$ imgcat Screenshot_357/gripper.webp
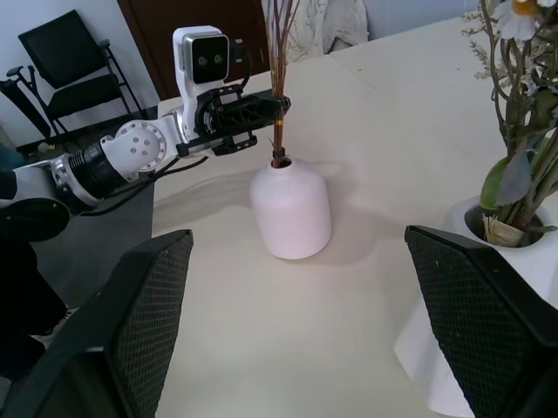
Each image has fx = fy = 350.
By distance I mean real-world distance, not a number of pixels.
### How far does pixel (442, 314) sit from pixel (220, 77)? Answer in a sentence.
In the real scene, pixel (220, 77) and pixel (442, 314) are separated by 31.7 cm, point to point.

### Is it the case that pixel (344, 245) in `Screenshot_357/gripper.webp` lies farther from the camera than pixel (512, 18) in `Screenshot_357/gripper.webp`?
Yes

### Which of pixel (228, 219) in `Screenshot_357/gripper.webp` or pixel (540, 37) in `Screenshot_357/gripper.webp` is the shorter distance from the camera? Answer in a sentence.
Comparing pixel (228, 219) in `Screenshot_357/gripper.webp` and pixel (540, 37) in `Screenshot_357/gripper.webp`, the smaller distance from the camera belongs to pixel (540, 37) in `Screenshot_357/gripper.webp`.

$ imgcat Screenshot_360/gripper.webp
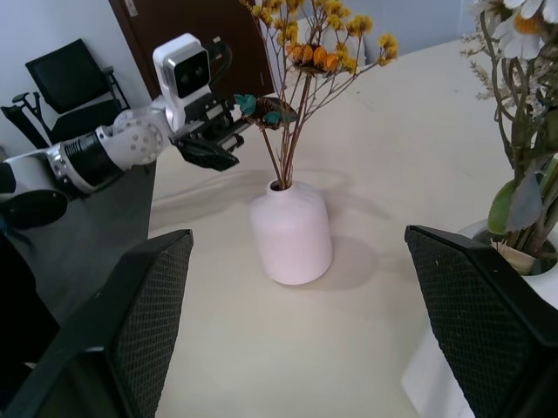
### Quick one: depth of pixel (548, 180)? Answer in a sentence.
The depth of pixel (548, 180) is 14.0 cm.

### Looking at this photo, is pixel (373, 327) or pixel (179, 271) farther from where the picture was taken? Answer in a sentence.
Seen from the camera, of pixel (373, 327) and pixel (179, 271) the further one is pixel (373, 327).

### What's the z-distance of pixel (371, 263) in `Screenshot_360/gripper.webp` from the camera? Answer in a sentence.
Pixel (371, 263) in `Screenshot_360/gripper.webp` lies at roughly 35.9 cm from the camera.

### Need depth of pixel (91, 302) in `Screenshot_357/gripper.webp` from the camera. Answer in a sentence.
The range from the camera to pixel (91, 302) in `Screenshot_357/gripper.webp` is 6.3 cm.

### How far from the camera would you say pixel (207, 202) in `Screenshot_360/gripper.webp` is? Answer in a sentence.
Pixel (207, 202) in `Screenshot_360/gripper.webp` has a depth from the camera of 49.8 cm.

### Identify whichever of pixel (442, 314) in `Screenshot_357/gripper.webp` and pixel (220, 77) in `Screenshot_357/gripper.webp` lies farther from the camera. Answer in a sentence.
Ranking pixel (442, 314) in `Screenshot_357/gripper.webp` and pixel (220, 77) in `Screenshot_357/gripper.webp` by depth, the farther comes out as pixel (220, 77) in `Screenshot_357/gripper.webp`.

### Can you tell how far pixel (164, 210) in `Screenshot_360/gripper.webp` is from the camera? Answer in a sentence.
The camera is separated from pixel (164, 210) in `Screenshot_360/gripper.webp` by 50.5 cm.

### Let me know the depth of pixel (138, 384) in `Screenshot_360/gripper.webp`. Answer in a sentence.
The z-distance from the camera to pixel (138, 384) in `Screenshot_360/gripper.webp` is 6.3 cm.

